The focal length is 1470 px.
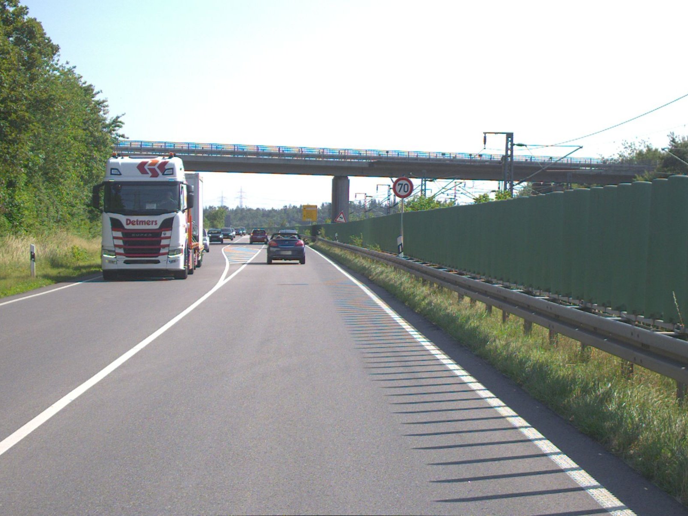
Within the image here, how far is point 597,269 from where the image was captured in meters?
15.3

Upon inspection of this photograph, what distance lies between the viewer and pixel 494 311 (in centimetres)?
2289

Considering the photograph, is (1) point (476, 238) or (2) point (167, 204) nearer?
(1) point (476, 238)

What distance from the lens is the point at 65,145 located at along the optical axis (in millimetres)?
67859

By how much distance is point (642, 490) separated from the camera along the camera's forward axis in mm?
8694

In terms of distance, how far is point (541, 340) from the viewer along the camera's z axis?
1849 centimetres

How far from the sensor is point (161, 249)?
44.0m

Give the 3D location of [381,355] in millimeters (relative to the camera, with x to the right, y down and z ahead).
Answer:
(450, 1156, 17576)

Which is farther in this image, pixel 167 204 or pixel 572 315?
pixel 167 204

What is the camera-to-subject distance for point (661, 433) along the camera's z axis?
1025cm

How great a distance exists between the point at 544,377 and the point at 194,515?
282 inches

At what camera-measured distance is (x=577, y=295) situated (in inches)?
652

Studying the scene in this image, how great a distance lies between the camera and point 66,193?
6809 cm

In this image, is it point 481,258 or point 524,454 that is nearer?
point 524,454

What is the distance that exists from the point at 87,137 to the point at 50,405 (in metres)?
61.6

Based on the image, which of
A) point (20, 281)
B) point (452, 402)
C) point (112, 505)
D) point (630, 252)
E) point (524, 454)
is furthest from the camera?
point (20, 281)

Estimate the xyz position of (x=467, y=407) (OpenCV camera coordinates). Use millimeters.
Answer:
(1054, 1270, 12591)

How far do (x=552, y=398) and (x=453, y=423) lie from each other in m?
1.94

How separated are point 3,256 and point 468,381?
2894 centimetres

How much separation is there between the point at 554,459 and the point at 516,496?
58.5 inches

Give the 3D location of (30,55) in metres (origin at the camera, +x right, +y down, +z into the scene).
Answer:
(-10.43, -6.70, 48.90)

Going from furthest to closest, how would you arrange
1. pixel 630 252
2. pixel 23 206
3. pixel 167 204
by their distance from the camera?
pixel 23 206, pixel 167 204, pixel 630 252

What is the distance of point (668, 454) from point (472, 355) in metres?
8.19
